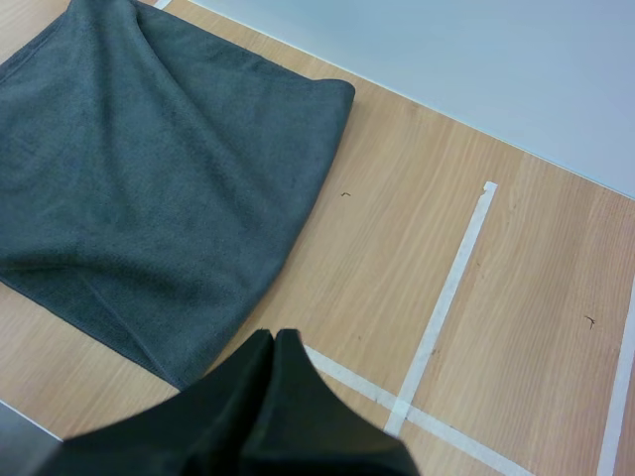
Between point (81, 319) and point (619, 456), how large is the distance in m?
0.457

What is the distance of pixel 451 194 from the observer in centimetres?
39.4

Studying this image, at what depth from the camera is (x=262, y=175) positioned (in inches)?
15.13

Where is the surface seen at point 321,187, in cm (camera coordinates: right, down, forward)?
(0.1, -5.3, 38.9)

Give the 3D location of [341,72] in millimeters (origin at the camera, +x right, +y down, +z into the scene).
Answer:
(25, -195, 447)

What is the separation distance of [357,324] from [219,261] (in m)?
0.135

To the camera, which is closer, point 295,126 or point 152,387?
point 152,387

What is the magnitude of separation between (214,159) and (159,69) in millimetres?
137

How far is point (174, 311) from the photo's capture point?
327 millimetres

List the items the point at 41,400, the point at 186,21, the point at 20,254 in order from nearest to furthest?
1. the point at 41,400
2. the point at 20,254
3. the point at 186,21

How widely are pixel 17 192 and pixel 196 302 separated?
0.210 metres

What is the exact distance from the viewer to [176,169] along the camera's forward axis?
38.1cm

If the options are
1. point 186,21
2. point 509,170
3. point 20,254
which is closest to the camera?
point 20,254

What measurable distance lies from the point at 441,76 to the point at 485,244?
0.660 ft

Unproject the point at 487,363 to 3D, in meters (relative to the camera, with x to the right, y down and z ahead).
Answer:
(0.144, 0.106, 0.332)

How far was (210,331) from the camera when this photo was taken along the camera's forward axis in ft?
1.053

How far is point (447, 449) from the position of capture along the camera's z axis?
305 mm

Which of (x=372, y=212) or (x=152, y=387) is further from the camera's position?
(x=372, y=212)

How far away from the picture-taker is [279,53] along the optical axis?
45.3cm

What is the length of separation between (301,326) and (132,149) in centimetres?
24.5

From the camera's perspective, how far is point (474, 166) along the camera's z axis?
0.409 meters

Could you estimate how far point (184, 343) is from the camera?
316 mm

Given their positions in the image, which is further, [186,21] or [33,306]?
[186,21]
